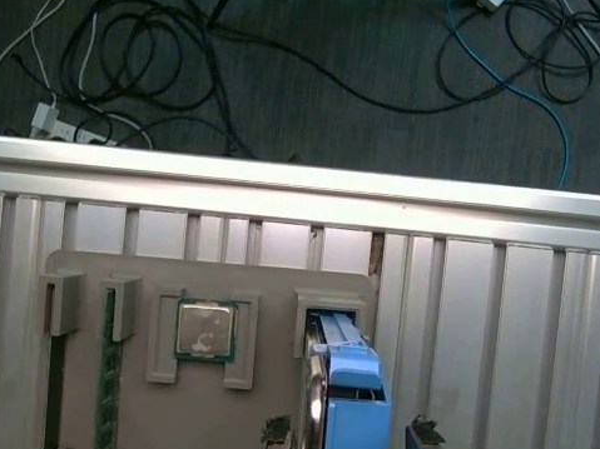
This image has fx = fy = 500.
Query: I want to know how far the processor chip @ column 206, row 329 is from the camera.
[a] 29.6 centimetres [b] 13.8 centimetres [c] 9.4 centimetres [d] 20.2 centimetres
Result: a
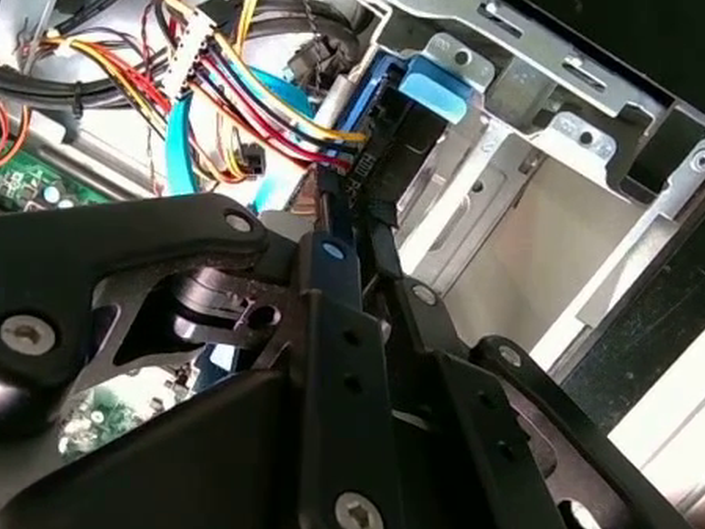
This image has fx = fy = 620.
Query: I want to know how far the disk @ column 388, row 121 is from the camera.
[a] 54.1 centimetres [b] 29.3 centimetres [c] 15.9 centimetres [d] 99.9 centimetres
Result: c
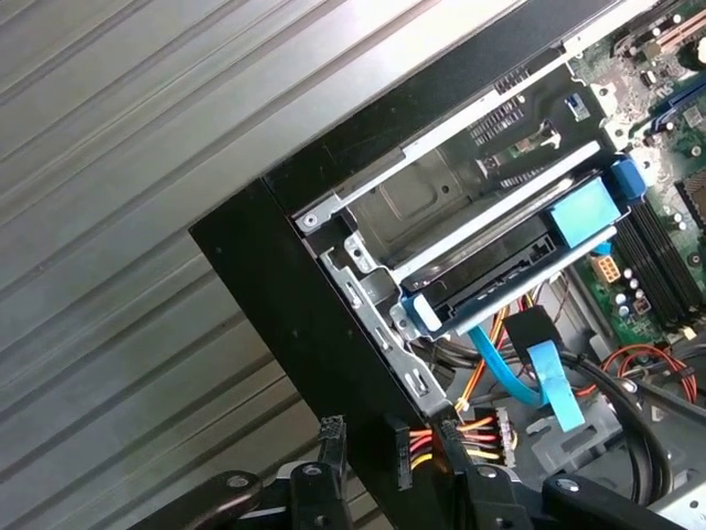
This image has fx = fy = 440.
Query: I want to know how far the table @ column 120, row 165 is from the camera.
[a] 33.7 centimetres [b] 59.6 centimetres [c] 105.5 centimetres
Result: a
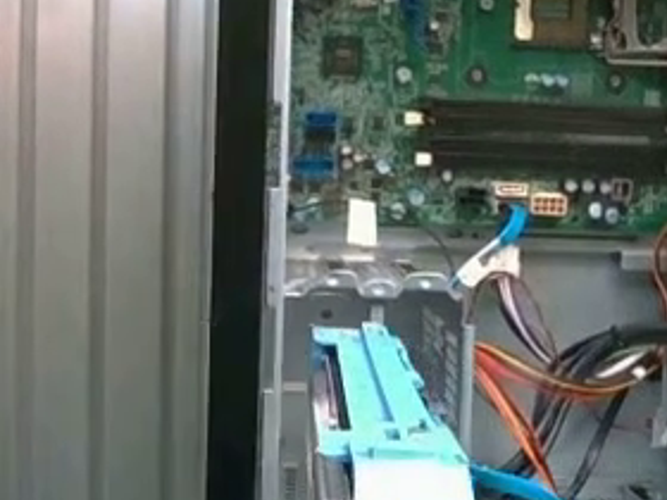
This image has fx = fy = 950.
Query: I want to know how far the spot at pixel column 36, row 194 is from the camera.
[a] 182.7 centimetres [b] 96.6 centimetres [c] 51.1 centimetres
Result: c
